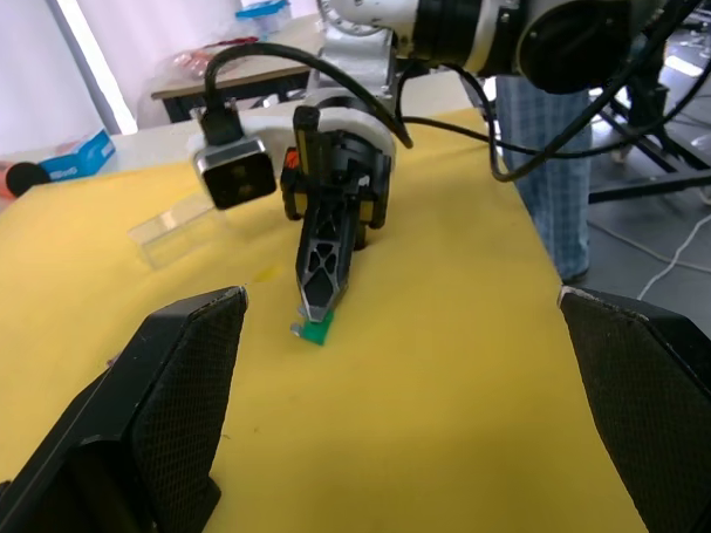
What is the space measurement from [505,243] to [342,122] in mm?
116

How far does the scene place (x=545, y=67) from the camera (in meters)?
0.25

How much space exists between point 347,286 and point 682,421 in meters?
0.20

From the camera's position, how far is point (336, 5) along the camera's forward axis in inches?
10.03

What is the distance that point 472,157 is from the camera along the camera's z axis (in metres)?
0.37

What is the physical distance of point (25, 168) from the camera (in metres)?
0.56

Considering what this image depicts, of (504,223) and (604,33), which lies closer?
(604,33)

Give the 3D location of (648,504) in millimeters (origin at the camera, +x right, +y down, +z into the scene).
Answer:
(46, 37, 72)

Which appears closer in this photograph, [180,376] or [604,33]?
[180,376]

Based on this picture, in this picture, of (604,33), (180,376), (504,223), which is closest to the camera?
(180,376)

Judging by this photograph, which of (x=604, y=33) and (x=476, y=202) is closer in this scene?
(x=604, y=33)

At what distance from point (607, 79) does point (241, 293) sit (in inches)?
9.55

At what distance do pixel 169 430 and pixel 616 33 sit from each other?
268 mm

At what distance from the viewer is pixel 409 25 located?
26.1 cm

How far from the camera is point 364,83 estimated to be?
0.27m

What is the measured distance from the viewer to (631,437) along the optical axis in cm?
7.6

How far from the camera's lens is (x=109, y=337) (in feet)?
0.90

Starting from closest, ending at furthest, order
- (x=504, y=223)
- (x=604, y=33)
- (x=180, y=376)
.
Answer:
(x=180, y=376), (x=604, y=33), (x=504, y=223)

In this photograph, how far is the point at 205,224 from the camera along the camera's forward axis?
345 millimetres

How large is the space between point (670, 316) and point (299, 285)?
187 mm

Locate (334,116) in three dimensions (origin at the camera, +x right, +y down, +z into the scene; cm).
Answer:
(-1.2, -8.4, 25.5)

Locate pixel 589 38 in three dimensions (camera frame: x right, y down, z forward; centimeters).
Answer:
(12.0, -11.7, 23.2)

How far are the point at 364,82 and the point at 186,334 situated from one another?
0.23 metres
